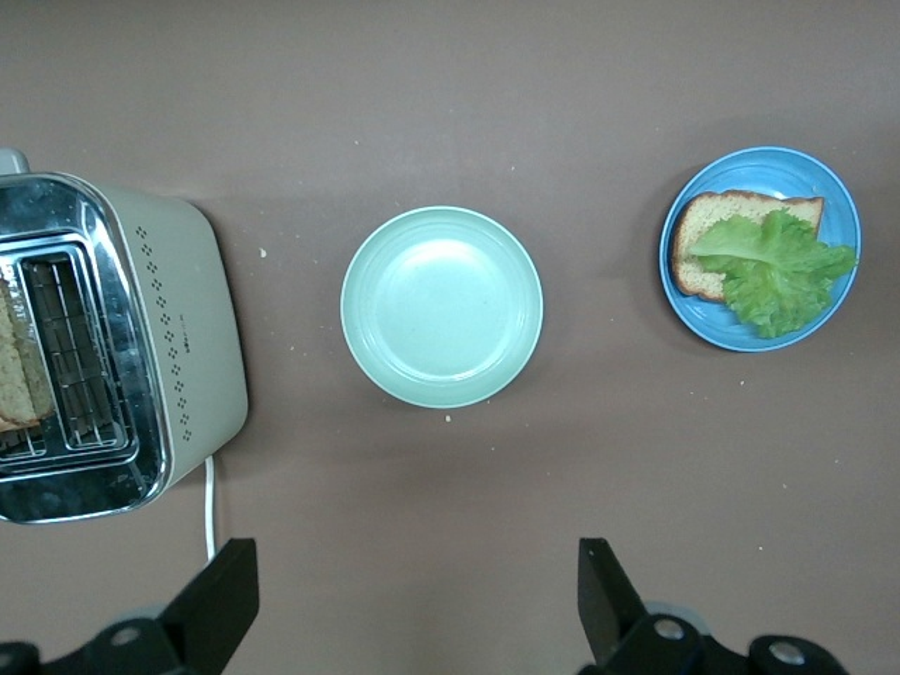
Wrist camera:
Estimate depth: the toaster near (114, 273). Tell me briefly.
About 0.372 m.
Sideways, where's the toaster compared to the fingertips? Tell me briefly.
Maybe 0.224 m left.
